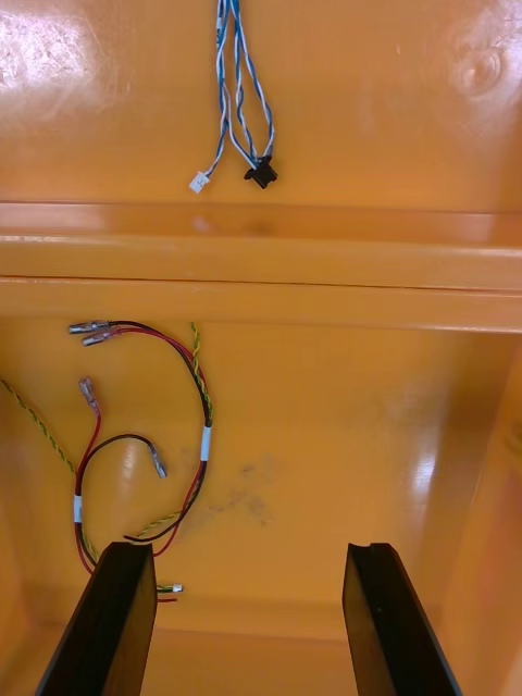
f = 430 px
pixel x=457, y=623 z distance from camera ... 10.8 in
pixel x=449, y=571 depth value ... 11.1 in
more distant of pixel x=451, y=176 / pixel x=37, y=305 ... Pixel x=451, y=176
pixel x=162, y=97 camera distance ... 7.1 in
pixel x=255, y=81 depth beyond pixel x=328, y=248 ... 1.4 in
